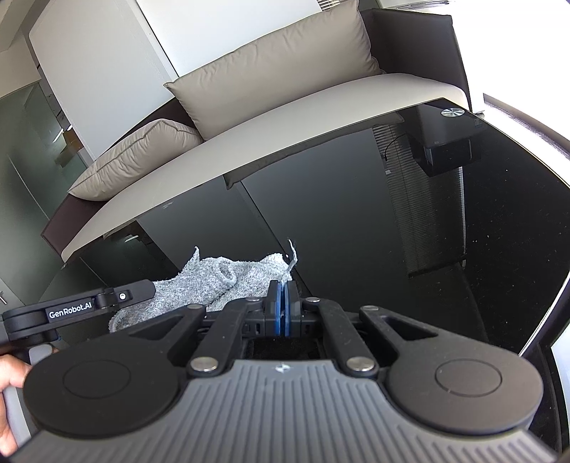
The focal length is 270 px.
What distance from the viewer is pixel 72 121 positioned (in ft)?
4.814

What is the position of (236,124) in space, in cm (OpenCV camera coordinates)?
(-21.9, -47.0, 115.7)

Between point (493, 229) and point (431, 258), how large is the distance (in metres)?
0.057

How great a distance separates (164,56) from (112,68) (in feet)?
1.351

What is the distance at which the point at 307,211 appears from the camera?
0.908 feet

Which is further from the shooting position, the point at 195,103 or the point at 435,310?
the point at 195,103

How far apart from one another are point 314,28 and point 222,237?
1.016 m

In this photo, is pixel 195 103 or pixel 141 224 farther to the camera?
pixel 195 103

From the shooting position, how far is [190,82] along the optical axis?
1060mm

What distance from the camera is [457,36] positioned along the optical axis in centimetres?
41.7

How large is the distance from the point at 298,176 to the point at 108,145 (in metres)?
1.886

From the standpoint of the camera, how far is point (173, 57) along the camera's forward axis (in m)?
1.247

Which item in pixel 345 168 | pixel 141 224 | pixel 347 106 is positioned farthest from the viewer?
pixel 347 106

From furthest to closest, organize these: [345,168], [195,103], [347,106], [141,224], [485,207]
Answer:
1. [195,103]
2. [347,106]
3. [141,224]
4. [345,168]
5. [485,207]

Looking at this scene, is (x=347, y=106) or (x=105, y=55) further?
(x=105, y=55)

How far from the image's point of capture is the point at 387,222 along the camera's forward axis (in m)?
0.212

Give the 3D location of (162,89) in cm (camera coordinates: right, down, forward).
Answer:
(-73.8, -83.2, 133.7)

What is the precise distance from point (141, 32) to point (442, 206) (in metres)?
1.778

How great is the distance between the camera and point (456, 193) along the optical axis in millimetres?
196

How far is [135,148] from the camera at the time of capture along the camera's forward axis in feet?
3.777

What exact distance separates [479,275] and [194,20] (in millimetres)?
1652

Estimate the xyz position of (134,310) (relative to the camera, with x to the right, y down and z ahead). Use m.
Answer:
(-0.122, 0.069, 0.185)

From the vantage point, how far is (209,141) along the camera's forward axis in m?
1.095
